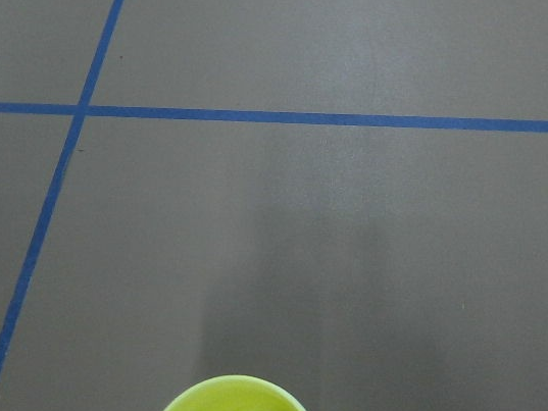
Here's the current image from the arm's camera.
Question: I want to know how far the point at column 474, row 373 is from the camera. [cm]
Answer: About 28.9 centimeters from the camera.

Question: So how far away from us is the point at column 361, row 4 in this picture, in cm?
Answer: 41.4 centimeters from the camera.

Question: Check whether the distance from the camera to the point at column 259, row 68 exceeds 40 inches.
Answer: No.

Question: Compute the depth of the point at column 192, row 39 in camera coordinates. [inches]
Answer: Approximately 16.5 inches.

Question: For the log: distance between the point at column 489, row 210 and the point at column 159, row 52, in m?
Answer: That's roughly 0.302 meters.

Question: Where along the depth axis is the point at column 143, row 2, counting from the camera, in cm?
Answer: Maybe 44.4 centimeters.

